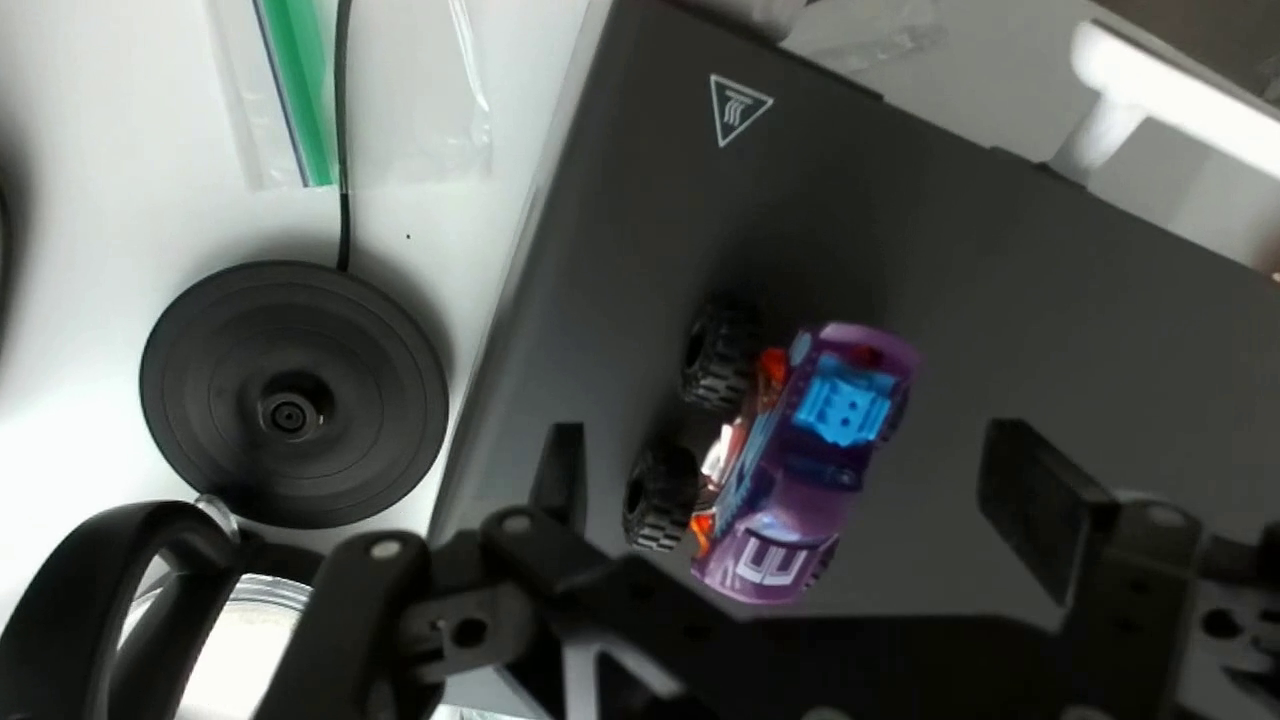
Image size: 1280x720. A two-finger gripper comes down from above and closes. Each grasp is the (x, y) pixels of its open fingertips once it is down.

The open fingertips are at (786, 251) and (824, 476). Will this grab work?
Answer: No

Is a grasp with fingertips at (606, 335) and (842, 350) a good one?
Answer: No

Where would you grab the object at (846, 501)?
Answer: [[655, 416], [882, 477]]

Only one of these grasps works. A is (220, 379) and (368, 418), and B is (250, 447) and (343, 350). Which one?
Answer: A

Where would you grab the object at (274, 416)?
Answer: [[247, 382], [339, 434]]

